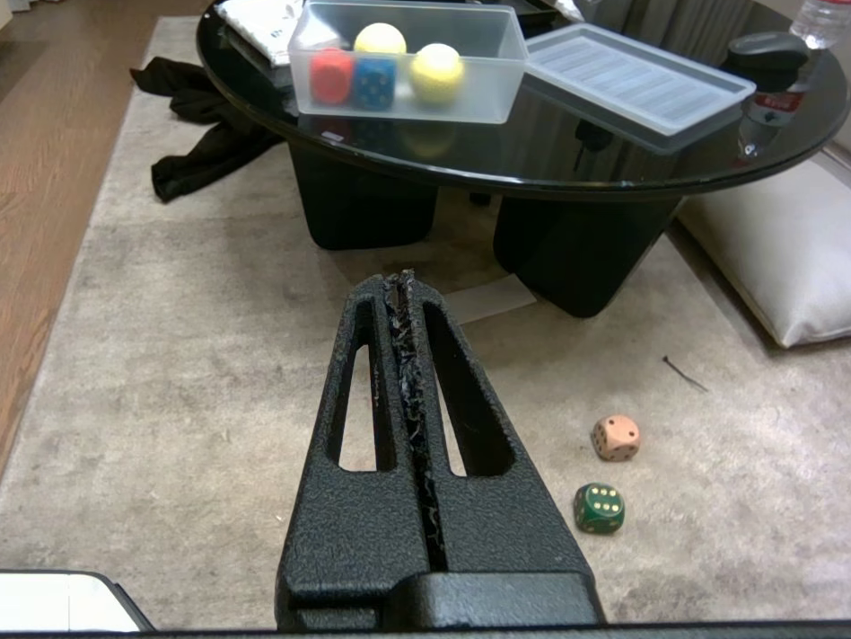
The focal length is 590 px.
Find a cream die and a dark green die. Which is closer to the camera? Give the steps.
Cream die: pixel (616, 438), depth ≈ 79.8 cm
Dark green die: pixel (600, 508), depth ≈ 71.8 cm
Compare the depths: 71.8 < 79.8
Answer: dark green die
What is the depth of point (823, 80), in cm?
72.8
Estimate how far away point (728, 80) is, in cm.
71.1
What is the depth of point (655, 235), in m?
0.832
